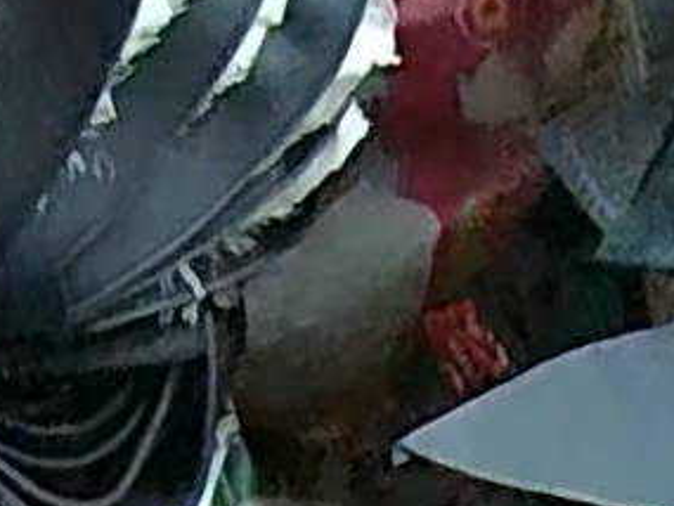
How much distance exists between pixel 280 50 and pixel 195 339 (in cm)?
12.8

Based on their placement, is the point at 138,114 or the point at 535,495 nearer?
the point at 535,495

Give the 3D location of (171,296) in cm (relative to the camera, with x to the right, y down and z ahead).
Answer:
(-6.5, 1.7, 61.7)

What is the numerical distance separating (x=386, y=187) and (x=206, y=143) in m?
0.204

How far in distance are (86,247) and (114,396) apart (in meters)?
0.079

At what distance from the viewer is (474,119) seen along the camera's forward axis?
76.7 centimetres

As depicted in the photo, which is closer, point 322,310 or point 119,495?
point 119,495

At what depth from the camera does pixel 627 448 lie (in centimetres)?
35.7

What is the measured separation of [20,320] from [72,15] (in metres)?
0.128

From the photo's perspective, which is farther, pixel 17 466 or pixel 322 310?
pixel 322 310

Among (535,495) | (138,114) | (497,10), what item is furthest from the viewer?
(497,10)

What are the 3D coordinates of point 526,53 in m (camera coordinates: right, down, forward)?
(0.091, -0.096, 0.750)

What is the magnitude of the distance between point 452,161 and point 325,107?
0.173 meters

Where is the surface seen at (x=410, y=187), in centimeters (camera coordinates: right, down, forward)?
(3.7, -3.2, 77.8)

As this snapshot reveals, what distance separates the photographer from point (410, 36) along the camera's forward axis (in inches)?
29.26

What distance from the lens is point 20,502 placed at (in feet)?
1.956

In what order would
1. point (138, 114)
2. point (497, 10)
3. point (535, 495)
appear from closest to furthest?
point (535, 495) < point (138, 114) < point (497, 10)

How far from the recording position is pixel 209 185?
1.957 feet

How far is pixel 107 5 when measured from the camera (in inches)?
20.93

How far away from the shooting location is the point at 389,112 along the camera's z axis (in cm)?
76.1

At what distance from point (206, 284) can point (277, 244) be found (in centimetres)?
3.7

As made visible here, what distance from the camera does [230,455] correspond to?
66.7cm

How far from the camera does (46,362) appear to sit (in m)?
0.615
